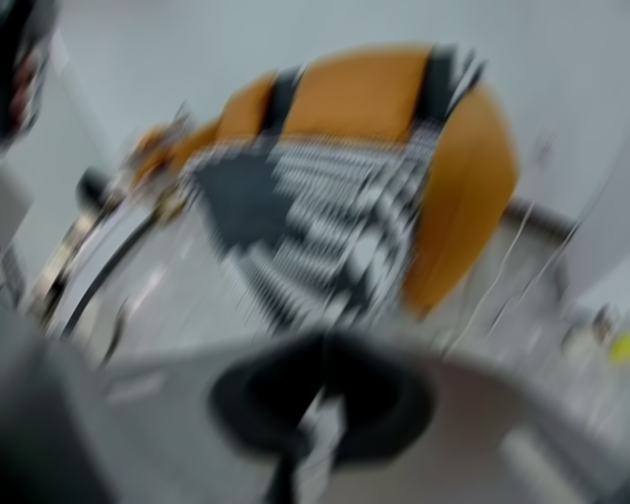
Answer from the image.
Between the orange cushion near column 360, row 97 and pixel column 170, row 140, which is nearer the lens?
the orange cushion near column 360, row 97

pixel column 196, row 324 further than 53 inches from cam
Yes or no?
no

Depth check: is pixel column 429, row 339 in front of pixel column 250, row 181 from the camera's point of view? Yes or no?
yes

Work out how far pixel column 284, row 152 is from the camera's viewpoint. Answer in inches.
23.2 inches

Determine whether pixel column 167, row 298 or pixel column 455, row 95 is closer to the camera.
pixel column 455, row 95

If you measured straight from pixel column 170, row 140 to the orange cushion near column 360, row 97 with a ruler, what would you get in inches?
67.3 inches

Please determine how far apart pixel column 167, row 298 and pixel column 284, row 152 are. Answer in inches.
38.4 inches

